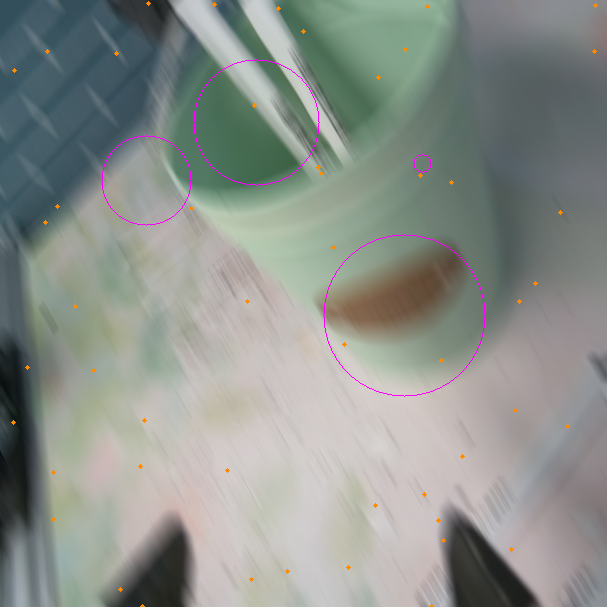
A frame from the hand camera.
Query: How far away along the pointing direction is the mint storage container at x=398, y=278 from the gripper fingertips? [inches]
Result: 2.9
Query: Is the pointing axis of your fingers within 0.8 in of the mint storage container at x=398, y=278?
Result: No.
